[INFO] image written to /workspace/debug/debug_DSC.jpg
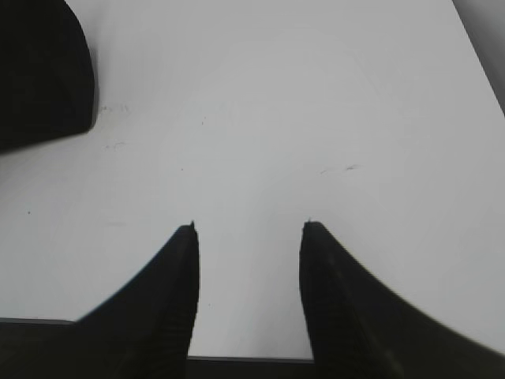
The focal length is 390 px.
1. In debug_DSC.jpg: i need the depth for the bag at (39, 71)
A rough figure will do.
355 millimeters.
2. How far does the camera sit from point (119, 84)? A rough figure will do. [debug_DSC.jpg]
456 millimeters.
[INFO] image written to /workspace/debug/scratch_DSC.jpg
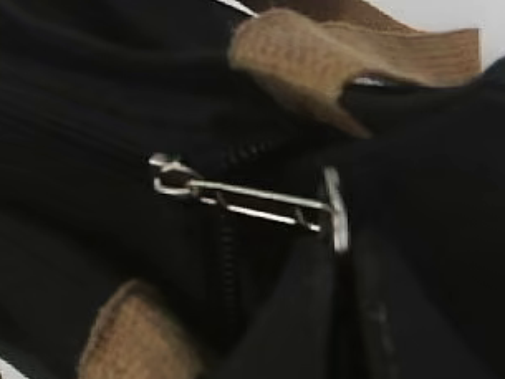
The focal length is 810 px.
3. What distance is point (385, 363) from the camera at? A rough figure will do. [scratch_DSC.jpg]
85 millimeters.
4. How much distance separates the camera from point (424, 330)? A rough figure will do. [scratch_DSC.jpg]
91 millimeters.
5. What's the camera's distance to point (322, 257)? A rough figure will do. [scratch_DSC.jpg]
110 millimeters.
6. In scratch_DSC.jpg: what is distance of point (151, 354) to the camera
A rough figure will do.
152 millimeters.
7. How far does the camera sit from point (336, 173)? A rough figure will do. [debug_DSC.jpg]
375 millimeters.
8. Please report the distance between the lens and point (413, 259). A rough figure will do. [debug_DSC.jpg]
327 millimeters.
